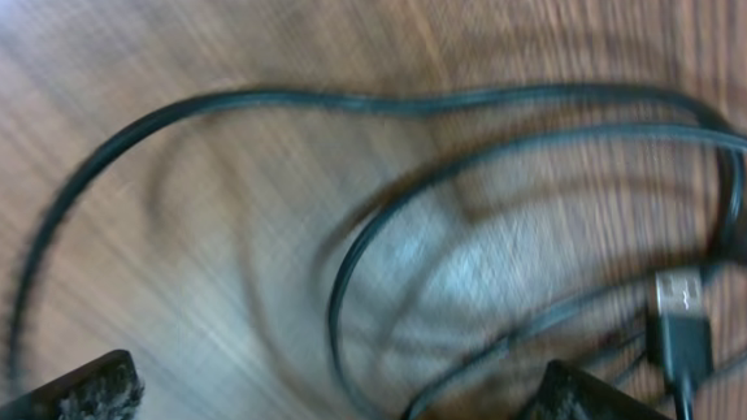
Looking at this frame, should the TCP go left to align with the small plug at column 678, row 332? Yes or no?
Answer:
No.
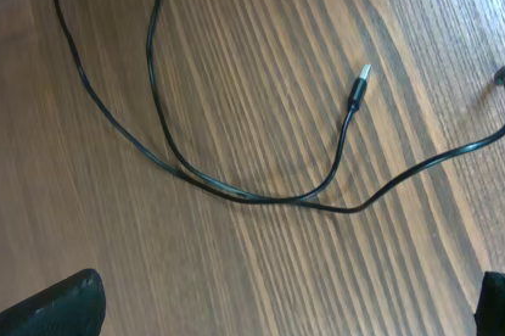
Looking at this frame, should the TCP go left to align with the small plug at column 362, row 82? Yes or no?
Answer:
No.
